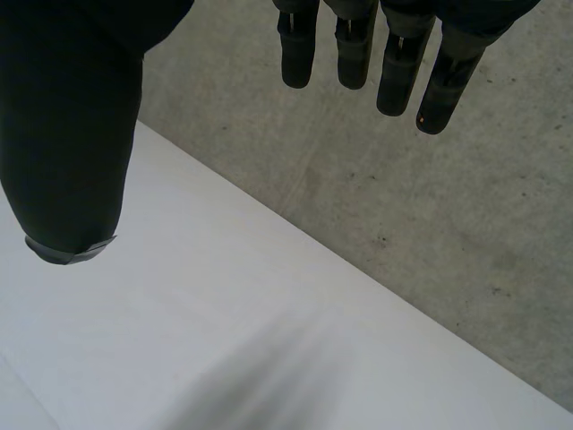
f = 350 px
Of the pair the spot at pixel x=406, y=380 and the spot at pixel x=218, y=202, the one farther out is the spot at pixel x=218, y=202.
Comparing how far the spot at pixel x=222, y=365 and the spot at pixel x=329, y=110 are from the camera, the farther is the spot at pixel x=329, y=110.
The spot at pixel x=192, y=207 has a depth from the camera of 23.6 inches.
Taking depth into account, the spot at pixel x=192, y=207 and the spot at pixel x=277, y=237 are 6.3 inches apart.
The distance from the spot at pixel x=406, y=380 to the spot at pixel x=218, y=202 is 16.7 inches.
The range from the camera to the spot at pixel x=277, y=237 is 25.4 inches.
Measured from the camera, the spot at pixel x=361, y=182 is 26.4 inches away.
